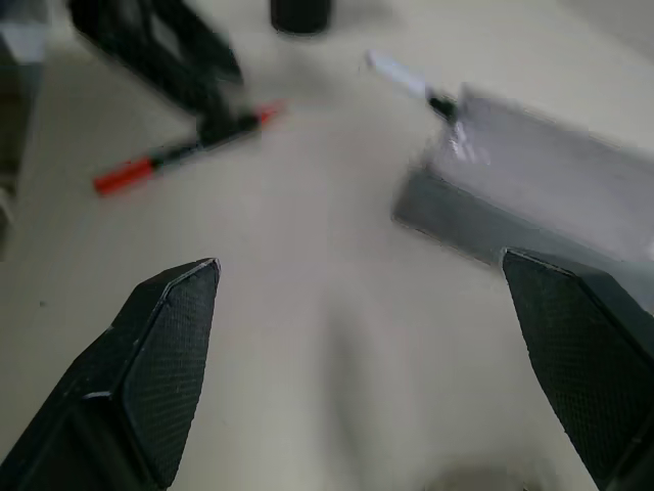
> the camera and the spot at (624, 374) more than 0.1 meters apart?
No
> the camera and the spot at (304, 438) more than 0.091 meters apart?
Yes
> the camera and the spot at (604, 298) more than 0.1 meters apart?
No
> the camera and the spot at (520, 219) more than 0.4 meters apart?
No
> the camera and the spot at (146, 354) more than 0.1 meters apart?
No
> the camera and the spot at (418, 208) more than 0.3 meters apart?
No
